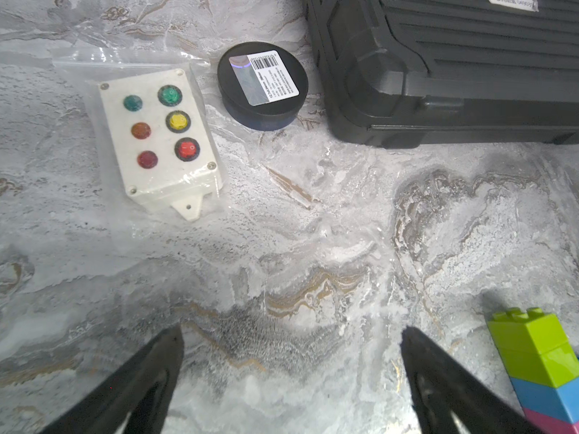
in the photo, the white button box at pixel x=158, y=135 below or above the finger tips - Above
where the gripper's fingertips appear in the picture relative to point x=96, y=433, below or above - Above
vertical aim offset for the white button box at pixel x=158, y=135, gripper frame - 2.1 inches up
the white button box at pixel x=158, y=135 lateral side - Left
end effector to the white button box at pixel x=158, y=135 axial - 4.0 inches
